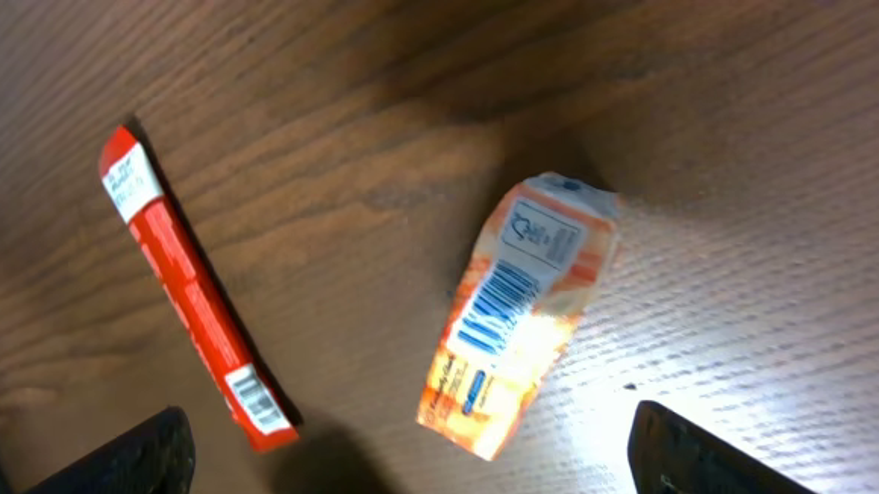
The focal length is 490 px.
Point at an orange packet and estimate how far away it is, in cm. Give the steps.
Pixel: (547, 241)
Endpoints: (462, 282), (570, 337)
Size in pixels = √((570 - 462)² + (337 - 282)²) = 121 px
Physical size ≈ 3.0 cm
Distance from the camera = focal length × physical size / size in pixels = 490 × 3.0 / 121 = 12.1 cm
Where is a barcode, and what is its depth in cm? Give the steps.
Pixel: (506, 294)
Endpoints: (473, 348), (522, 269)
Size in pixels = √((522 - 473)² + (348 - 269)²) = 93 px
Physical size ≈ 2.4 cm
Distance from the camera = focal length × physical size / size in pixels = 490 × 2.4 / 93 = 12.6 cm
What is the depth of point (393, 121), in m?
0.17
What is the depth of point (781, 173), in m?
0.14
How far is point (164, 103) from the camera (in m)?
0.21
